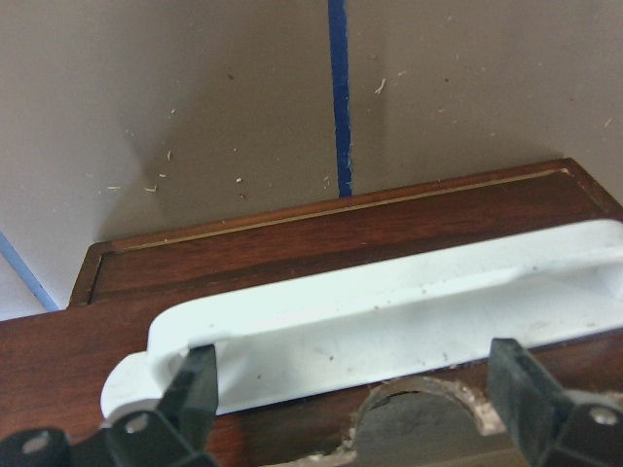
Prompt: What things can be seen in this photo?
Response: White handle, dark wooden panel, blue stripes, black gripper fingers, small pale scraps

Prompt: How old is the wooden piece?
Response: The photo doesn't show how old the wooden piece is.

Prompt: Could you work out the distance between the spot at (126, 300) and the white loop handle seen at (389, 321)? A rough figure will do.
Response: 17 cm.

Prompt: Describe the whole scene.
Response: A long white handle is fixed to a dark reddish-brown wooden piece with a thin lighter line near its edge. Behind it is a plain greyish surface with blue stripes and a few small pale scraps. Two black gripper fingers reach in from the bottom, and the wood between them has a rough-edged curved cutout.

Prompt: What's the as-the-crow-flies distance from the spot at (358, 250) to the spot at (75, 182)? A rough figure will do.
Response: 18 cm.

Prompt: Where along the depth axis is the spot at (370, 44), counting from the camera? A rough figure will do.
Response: 25 cm.

